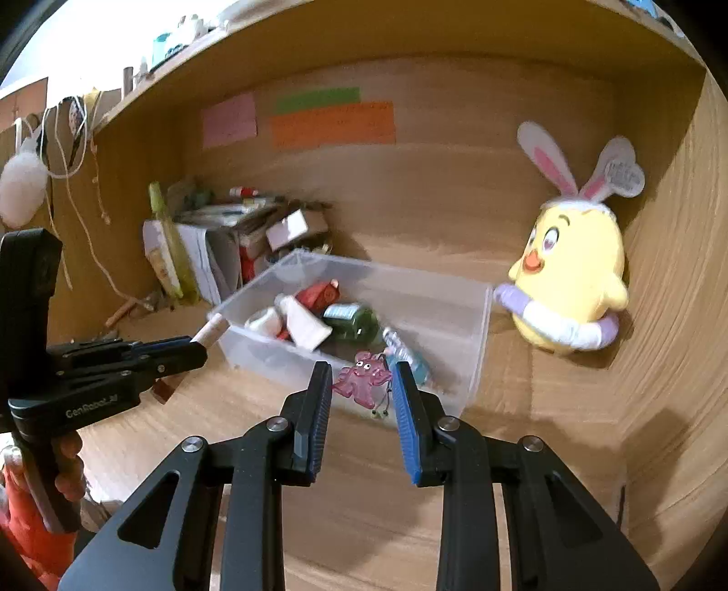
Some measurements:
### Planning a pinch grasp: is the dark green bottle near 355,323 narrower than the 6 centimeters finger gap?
yes

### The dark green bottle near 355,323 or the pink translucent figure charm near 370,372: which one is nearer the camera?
the pink translucent figure charm

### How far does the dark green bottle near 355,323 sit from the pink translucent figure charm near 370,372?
~15.5 centimeters

